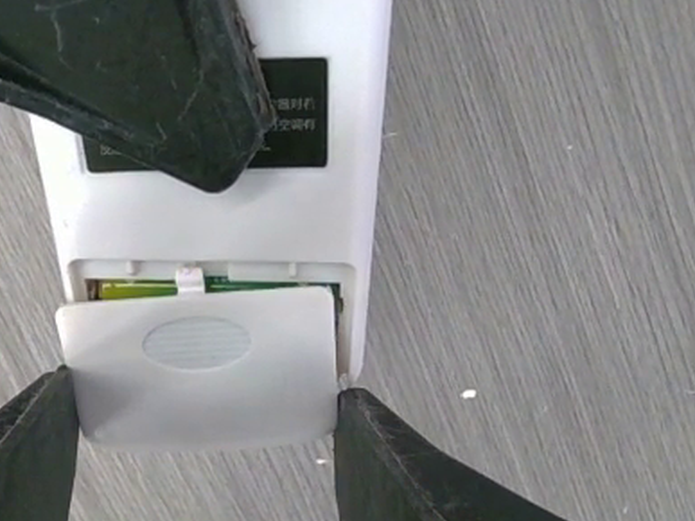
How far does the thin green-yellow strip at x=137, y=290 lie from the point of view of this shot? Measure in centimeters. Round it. The thin green-yellow strip at x=137, y=290 lies at roughly 13 centimetres from the camera.
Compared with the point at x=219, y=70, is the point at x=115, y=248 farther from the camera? yes
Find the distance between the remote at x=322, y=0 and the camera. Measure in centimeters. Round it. The range from the camera to the remote at x=322, y=0 is 10 centimetres.
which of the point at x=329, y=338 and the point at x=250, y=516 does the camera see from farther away Between the point at x=329, y=338 and the point at x=250, y=516, the object deeper in the scene is the point at x=250, y=516.
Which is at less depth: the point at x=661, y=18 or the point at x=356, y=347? Of the point at x=661, y=18 and the point at x=356, y=347, nearest the camera position is the point at x=356, y=347.
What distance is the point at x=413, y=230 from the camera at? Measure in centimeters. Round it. The estimated depth of the point at x=413, y=230 from the camera is 29 centimetres.
